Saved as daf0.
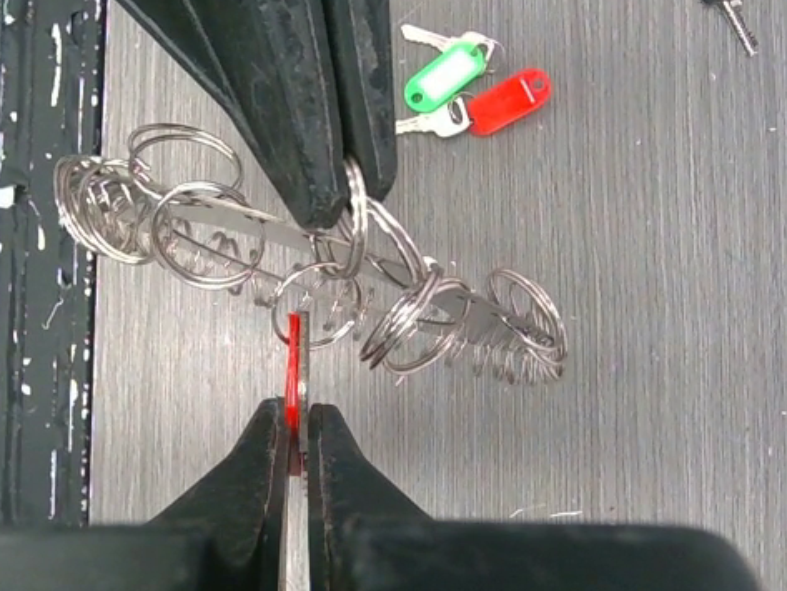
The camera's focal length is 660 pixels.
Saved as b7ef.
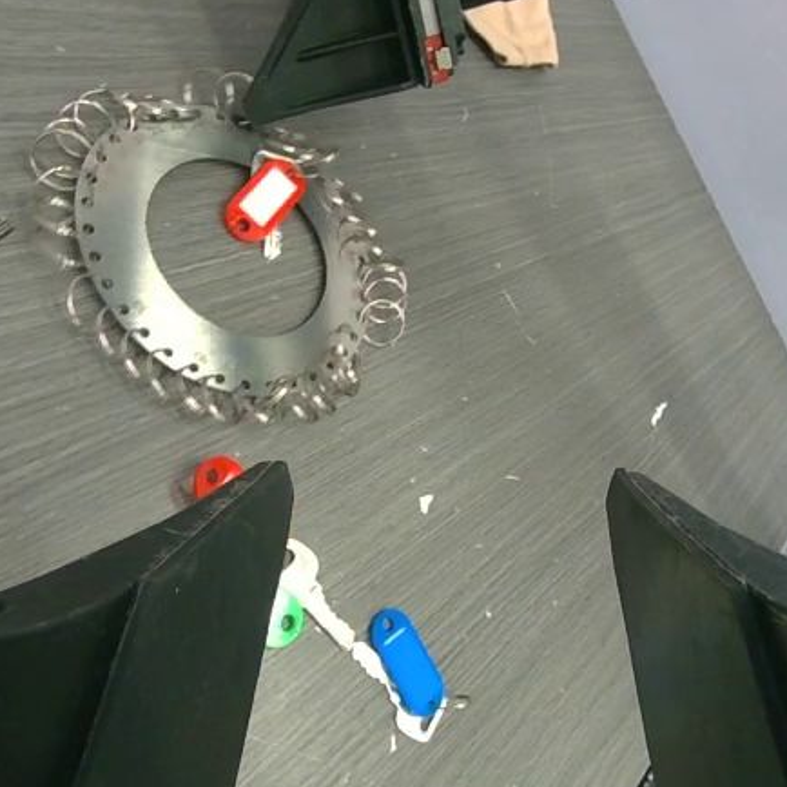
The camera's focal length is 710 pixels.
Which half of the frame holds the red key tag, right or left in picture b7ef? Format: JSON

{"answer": "left"}

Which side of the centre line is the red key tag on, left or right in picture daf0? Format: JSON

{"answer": "right"}

